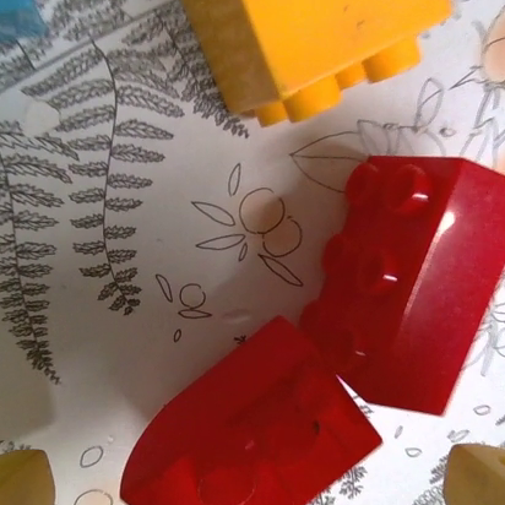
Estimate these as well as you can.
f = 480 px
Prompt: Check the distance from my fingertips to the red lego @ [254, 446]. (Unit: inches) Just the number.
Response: 0.2

